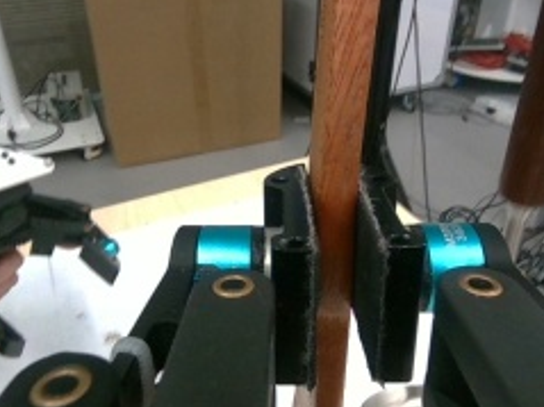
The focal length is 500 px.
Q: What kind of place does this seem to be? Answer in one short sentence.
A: It looks like an indoor lab or workshop with a grey floor.
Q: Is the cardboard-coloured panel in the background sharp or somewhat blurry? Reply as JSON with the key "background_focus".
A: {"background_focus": "somewhat blurry"}
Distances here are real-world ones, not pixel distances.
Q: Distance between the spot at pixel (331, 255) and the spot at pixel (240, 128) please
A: 2.1 m
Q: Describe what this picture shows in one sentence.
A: A black gripper with teal bands holds an upright reddish-brown wooden piece above a white work surface, with another robot gripper at the left and equipment behind.
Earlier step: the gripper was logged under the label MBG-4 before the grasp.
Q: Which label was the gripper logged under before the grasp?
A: MBG-4
